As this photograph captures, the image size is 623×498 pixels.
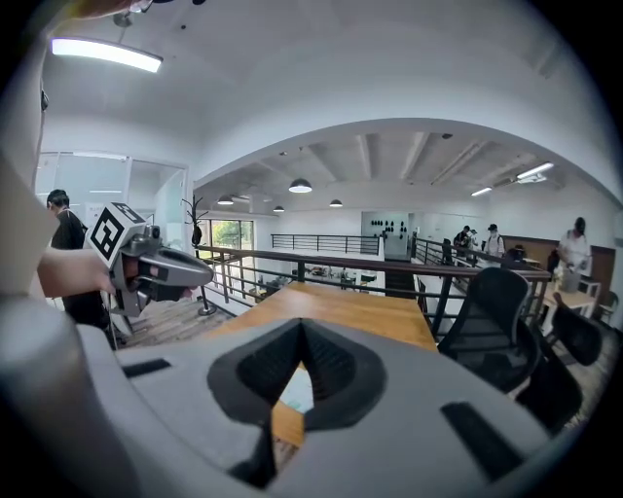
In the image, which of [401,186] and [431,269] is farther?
[401,186]

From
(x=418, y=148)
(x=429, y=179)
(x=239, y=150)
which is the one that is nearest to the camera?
(x=239, y=150)

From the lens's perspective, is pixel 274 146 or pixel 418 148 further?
pixel 418 148

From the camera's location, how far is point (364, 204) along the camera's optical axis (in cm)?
537.3

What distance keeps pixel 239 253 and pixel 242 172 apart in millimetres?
3660

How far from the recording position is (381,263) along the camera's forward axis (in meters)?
1.117

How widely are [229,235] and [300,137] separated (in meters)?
5.729

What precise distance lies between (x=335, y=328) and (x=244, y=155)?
1.939 metres

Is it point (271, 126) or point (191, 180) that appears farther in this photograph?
point (191, 180)

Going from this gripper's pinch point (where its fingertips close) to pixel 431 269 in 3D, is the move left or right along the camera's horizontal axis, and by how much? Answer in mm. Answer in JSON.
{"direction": "right", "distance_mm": 965}

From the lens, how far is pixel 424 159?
3108 mm

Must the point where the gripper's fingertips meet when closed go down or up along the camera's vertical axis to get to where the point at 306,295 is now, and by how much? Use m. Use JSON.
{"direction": "down", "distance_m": 0.292}

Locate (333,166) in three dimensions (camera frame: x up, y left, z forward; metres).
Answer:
(2.562, -0.875, 4.290)

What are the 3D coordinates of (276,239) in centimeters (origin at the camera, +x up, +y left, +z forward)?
(37.2, 144.3, 722.6)

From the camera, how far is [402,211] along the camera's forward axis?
4.971 metres

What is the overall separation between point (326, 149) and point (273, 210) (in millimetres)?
3634

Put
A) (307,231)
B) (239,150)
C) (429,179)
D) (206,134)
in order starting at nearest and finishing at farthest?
(239,150) < (206,134) < (429,179) < (307,231)

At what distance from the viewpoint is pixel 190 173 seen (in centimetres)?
188.9

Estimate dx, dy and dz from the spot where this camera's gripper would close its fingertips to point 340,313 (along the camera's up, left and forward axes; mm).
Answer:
(-329, -204, 682)

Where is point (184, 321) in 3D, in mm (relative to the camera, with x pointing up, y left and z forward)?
(-1050, 1711, 1589)

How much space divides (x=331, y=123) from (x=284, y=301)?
1491 mm

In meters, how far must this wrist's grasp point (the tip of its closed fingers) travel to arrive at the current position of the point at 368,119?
1.465

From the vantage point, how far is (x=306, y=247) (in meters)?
6.736

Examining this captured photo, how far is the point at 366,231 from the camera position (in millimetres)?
5905

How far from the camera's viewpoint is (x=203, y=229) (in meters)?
4.800

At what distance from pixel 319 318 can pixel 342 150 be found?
4.109 m

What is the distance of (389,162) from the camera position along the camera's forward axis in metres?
3.825
